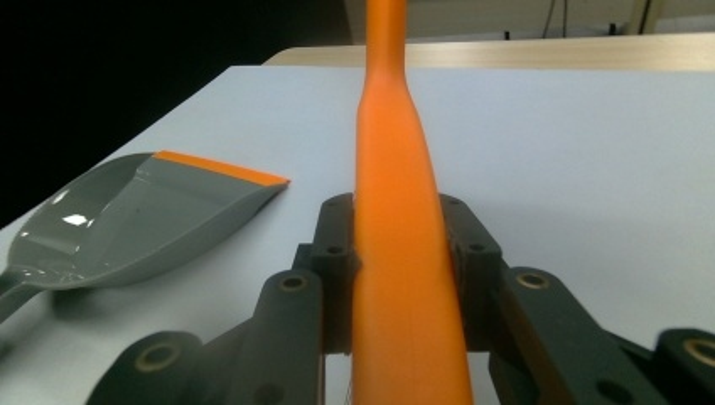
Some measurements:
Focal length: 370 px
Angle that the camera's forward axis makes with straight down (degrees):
49
